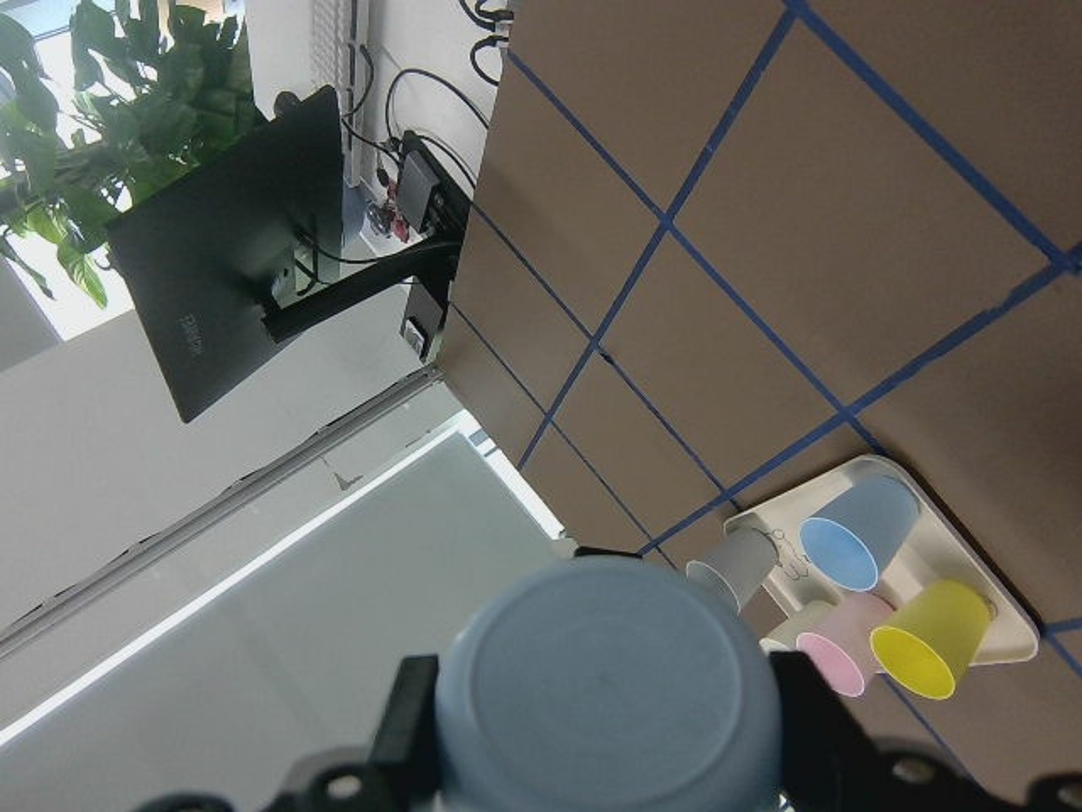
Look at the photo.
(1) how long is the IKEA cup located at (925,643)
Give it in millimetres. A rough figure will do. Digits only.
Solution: 103
